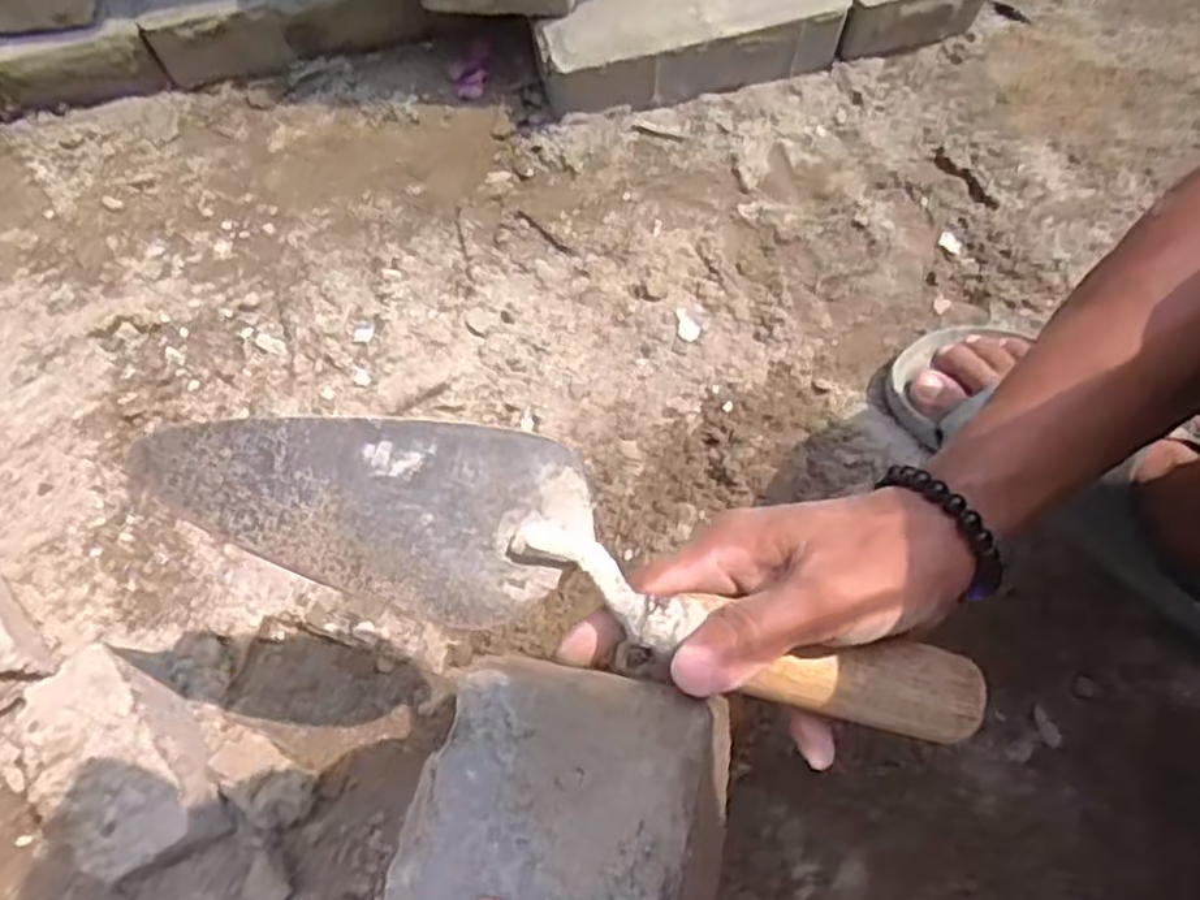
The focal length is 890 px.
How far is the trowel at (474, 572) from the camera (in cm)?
33.2
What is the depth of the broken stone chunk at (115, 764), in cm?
45.3
